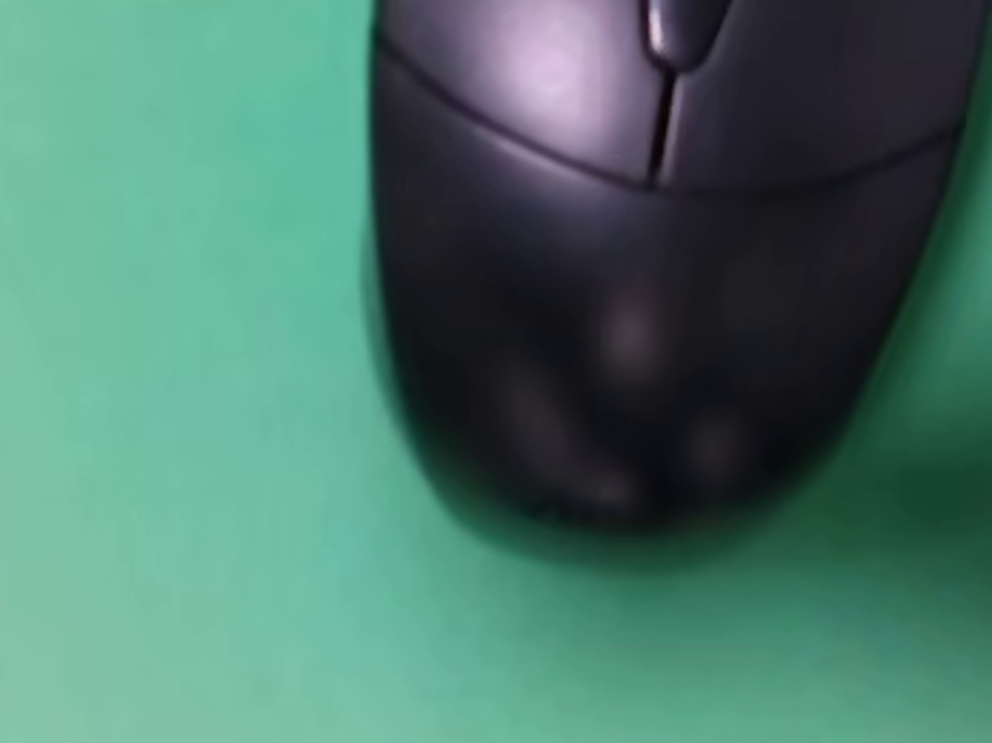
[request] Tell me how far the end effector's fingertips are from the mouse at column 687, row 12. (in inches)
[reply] 2.0 inches
